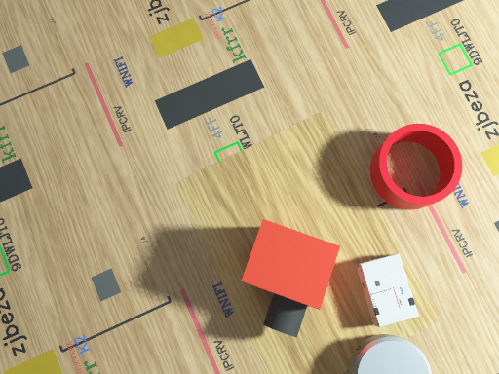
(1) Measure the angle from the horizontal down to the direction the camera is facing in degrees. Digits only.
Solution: 80
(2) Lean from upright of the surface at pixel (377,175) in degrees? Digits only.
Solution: 1
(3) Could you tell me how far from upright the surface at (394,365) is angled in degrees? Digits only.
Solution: 90
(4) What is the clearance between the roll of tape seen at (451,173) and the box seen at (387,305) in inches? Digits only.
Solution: 2.2
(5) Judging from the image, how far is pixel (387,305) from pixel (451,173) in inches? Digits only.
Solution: 6.5
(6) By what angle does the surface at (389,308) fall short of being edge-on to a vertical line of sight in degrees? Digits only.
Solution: 90
